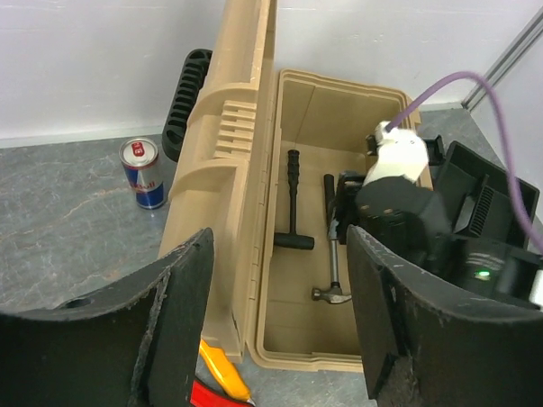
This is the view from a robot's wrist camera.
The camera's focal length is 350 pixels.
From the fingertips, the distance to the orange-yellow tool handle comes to 41 cm.
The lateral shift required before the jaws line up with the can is 20 cm left.
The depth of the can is 50 cm.
